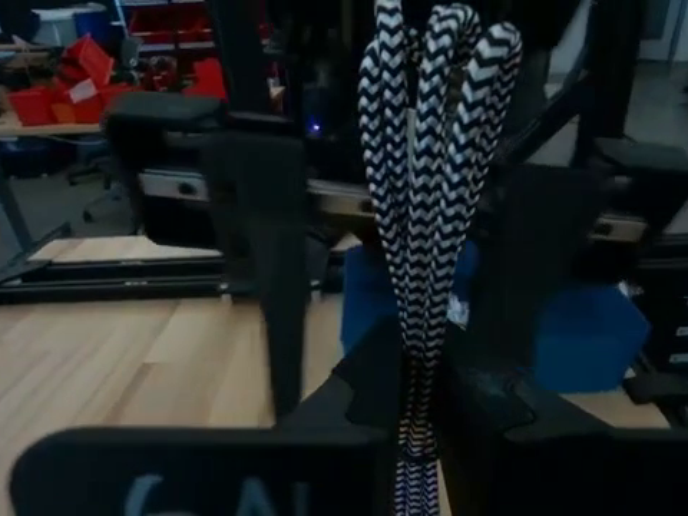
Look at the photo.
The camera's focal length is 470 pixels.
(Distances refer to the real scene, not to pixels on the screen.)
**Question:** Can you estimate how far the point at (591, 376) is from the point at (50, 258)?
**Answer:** 27.9 inches

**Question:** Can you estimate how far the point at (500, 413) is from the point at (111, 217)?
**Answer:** 134.8 inches

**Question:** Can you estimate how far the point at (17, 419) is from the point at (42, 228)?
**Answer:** 120.3 inches

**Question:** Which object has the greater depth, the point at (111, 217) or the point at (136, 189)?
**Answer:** the point at (111, 217)

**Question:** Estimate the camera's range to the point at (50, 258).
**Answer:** 27.2 inches

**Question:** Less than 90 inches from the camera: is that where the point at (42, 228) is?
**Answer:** no

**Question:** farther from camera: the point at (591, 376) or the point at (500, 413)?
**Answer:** the point at (591, 376)

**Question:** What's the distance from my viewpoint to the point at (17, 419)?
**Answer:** 16.8 inches

